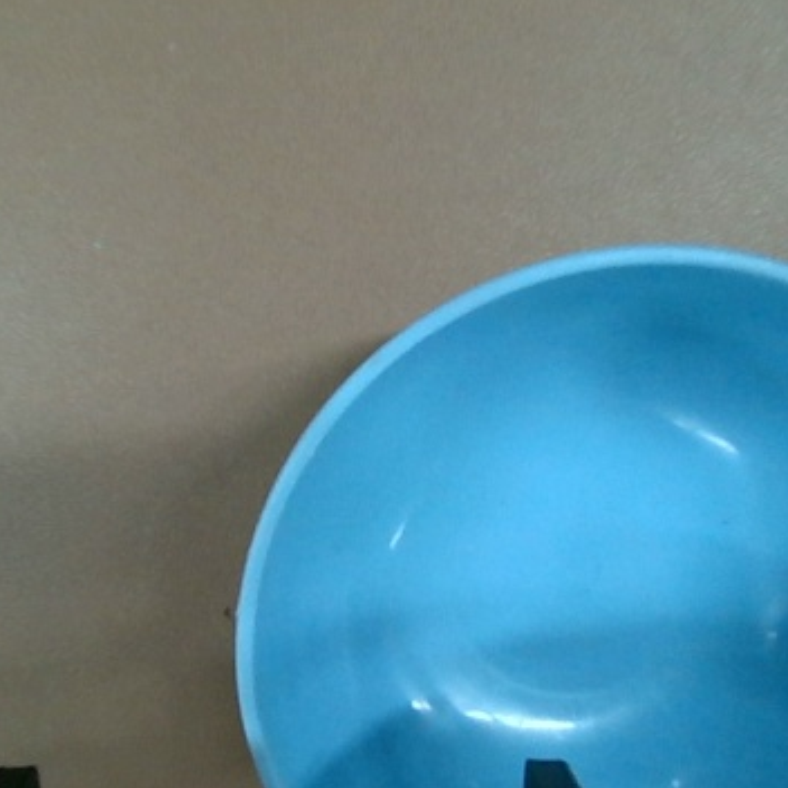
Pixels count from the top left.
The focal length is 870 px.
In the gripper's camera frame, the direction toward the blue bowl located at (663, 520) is up.
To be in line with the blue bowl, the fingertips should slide 0.079 meters to the right.
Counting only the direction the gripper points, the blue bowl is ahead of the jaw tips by 0.024 meters.
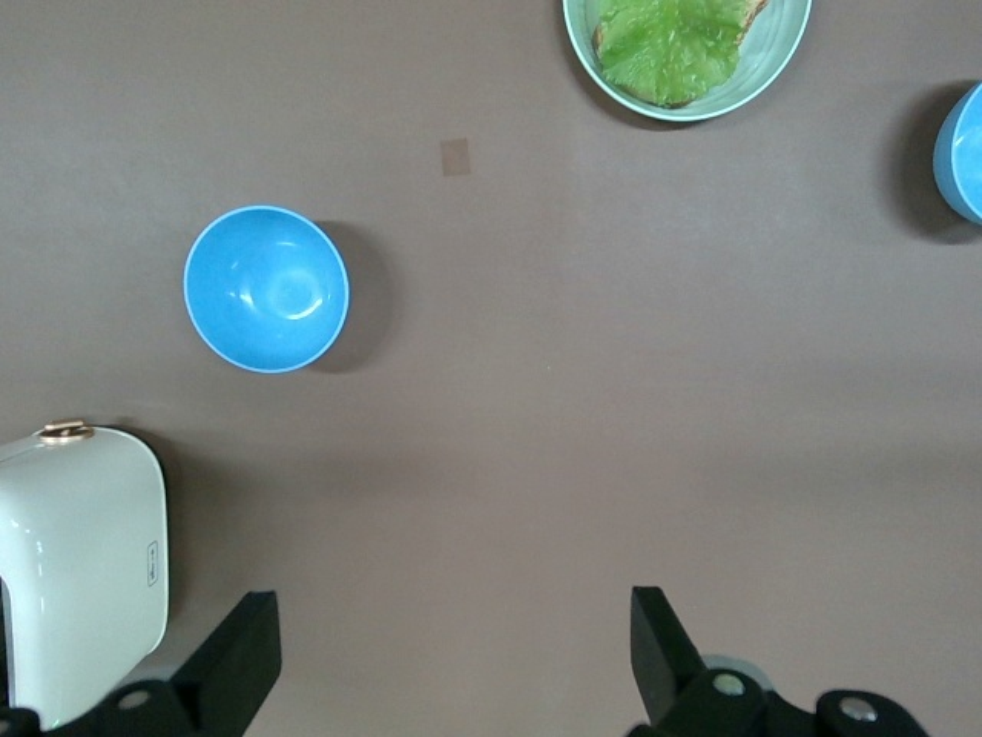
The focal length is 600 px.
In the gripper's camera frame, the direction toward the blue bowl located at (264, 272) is up.
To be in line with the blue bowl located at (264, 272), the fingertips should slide 0.193 meters to the left.
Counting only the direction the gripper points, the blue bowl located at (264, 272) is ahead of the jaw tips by 0.367 meters.
